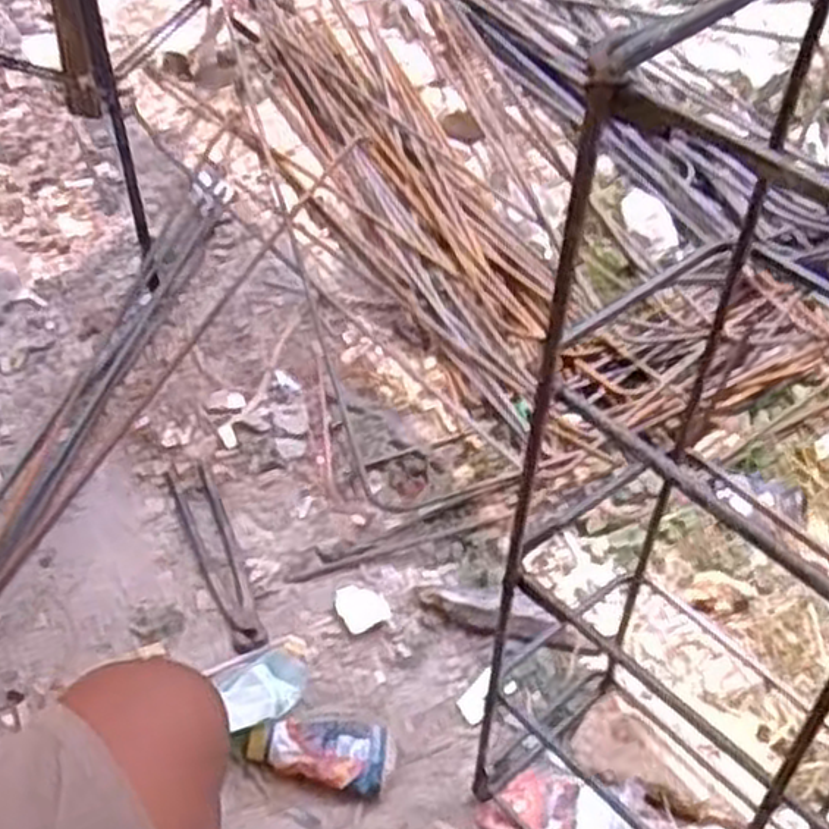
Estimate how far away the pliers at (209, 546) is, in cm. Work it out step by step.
Opposite edges: (189, 467), (251, 651)
Actual span across the line of sight ≈ 21.1 cm
Span in the image = sqrt((251 - 189)^2 + (651 - 467)^2) = 194 px
Focal length ≈ 1100 px
Depth = focal length * actual span / span in the image = 1100 * 21.1 / 194 = 119.6 cm
